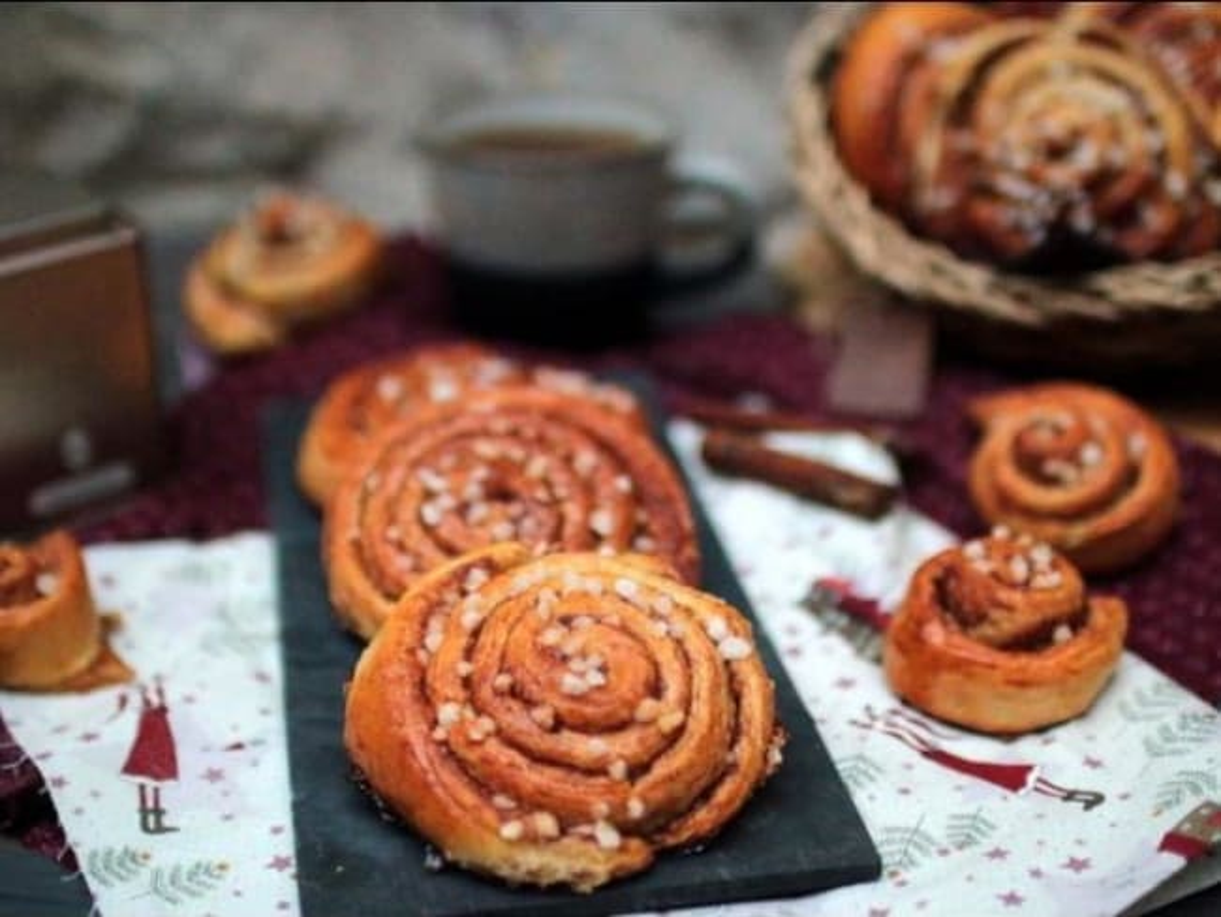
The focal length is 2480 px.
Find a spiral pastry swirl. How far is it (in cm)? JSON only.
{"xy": [562, 713], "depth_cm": 59.4}
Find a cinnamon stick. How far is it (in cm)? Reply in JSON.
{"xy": [782, 421], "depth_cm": 76.7}
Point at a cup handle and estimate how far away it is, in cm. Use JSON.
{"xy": [703, 228], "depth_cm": 88.1}
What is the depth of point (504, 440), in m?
0.695
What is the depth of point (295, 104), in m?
0.952
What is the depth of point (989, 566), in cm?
65.1
